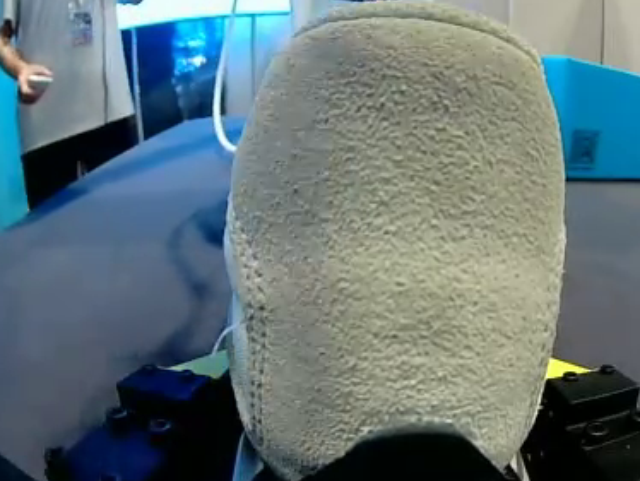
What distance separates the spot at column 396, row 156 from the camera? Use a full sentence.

Relative to the camera, the spot at column 396, row 156 sits at a depth of 2.4 inches.

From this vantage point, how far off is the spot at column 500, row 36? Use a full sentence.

From the lens, the spot at column 500, row 36 is about 2.3 inches away.

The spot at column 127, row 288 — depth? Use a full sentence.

The distance from the camera to the spot at column 127, row 288 comes out to 8.1 inches.

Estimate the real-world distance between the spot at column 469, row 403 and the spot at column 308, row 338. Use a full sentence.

A straight line from the spot at column 469, row 403 to the spot at column 308, row 338 would be 1.3 inches long.

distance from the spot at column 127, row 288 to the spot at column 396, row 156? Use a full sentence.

The spot at column 396, row 156 lies at a distance from the spot at column 127, row 288 of about 8.1 inches.

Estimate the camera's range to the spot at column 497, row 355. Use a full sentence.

In this image, the depth of the spot at column 497, row 355 is roughly 2.4 inches.

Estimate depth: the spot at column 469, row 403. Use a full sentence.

From the viewpoint of this photo, the spot at column 469, row 403 is 2.3 inches away.

